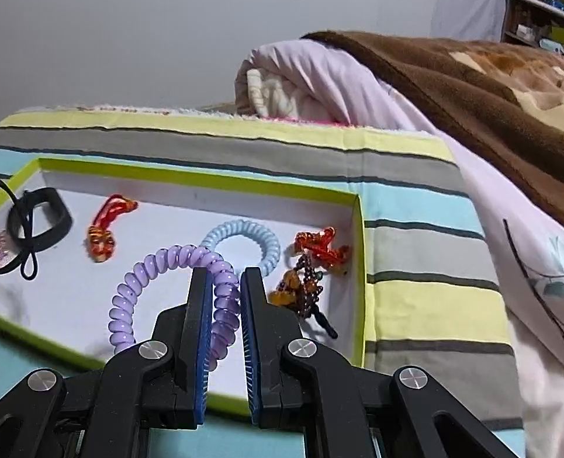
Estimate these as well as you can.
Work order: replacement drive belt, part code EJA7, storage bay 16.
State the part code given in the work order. The part code is EJA7.
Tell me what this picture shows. A black two-fingered gripper reaches over a white tray with a green rim that holds coiled hair ties, beaded charms and black bands, with a brown blanket and pale bedding behind it.
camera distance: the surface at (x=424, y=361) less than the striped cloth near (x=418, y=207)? yes
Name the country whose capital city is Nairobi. Nairobi is the capital of Kenya.
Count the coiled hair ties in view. There are two coiled hair ties.
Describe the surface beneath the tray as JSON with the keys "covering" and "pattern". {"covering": "cloth", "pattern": "stripes"}
